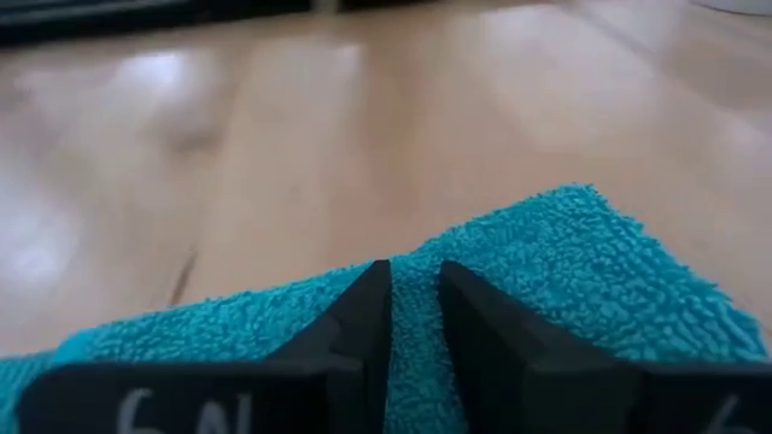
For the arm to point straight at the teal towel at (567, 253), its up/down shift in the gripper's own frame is 1 cm up.
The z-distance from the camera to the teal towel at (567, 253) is 11 cm.
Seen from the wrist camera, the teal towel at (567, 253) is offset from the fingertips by 4 cm to the right.
